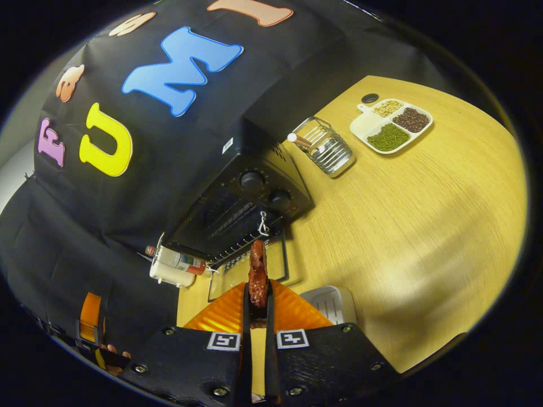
Q: Camera-wise, the spot at pixel (154, 90) or the spot at pixel (340, 283), which is closer?
A. the spot at pixel (154, 90) B. the spot at pixel (340, 283)
A: B.
Q: From this vantage point, how far off is the spot at pixel (201, 299)?
A. 13.9 centimetres B. 26.0 centimetres C. 48.5 centimetres
A: C.
Q: For this image, determine the depth of the spot at pixel (295, 114).
A. 51.2 centimetres B. 101.4 centimetres C. 201.2 centimetres
A: A.
